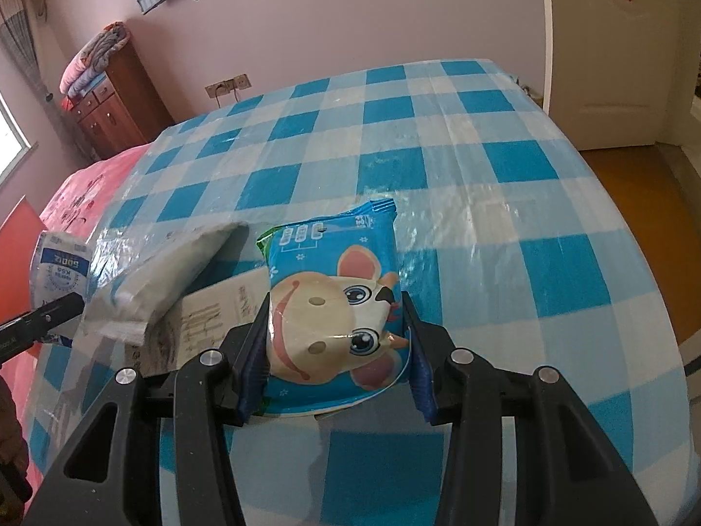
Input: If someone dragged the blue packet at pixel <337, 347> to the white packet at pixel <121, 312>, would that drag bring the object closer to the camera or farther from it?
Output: farther
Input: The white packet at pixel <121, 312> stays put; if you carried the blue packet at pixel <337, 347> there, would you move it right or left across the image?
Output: left
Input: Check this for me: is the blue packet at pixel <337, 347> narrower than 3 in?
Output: yes
